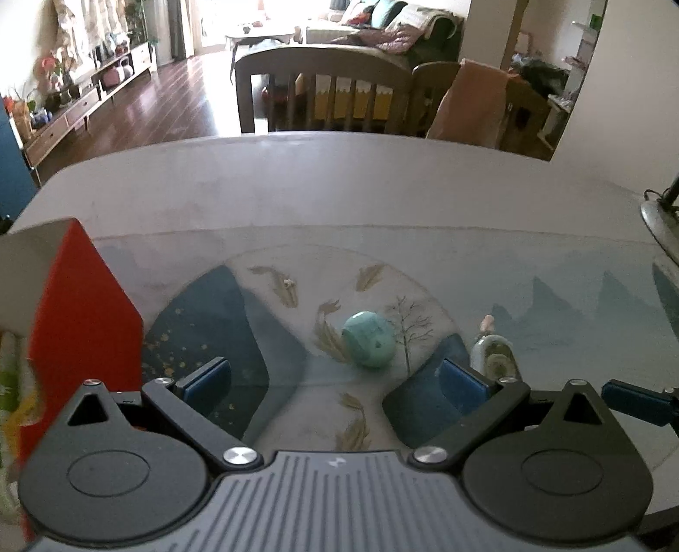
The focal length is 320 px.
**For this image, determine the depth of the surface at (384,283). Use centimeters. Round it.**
about 26 centimeters

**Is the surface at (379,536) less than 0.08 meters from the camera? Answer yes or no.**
yes

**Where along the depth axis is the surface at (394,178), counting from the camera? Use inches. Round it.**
about 14 inches

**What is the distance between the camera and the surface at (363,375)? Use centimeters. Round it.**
about 21 centimeters

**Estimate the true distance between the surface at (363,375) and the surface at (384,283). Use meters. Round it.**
about 0.08 meters

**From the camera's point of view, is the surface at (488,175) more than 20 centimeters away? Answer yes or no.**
yes

